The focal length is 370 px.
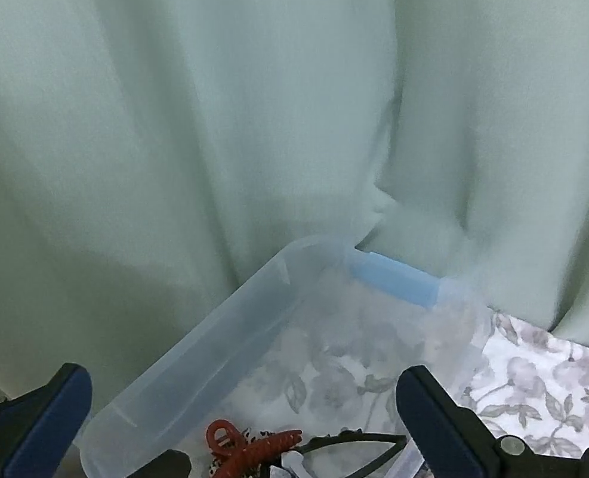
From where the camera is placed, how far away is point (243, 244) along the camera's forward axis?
51.3 centimetres

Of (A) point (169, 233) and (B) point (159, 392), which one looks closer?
(B) point (159, 392)

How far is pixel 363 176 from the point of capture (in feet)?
1.484

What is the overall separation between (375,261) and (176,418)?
0.233 meters

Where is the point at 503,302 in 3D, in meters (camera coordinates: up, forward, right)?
(-0.077, 0.417, 0.275)

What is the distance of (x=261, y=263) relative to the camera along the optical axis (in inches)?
21.28

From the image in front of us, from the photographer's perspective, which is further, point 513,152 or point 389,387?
point 389,387

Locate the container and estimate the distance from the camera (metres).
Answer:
(175, 375), 0.282 metres

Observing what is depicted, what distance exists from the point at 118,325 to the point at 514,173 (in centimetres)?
43.2

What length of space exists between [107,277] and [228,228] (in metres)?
0.193

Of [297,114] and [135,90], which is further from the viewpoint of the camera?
[297,114]

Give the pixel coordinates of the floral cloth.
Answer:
(580, 405)

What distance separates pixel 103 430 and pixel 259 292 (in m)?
0.188

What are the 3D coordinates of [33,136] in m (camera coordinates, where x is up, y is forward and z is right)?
(0.087, 0.231, -0.205)

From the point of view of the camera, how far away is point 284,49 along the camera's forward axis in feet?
1.052

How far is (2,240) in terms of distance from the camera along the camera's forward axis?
0.229 metres

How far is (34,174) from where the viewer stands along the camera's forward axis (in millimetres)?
244

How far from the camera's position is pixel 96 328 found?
1.088 ft

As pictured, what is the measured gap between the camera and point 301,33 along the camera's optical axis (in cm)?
31.1
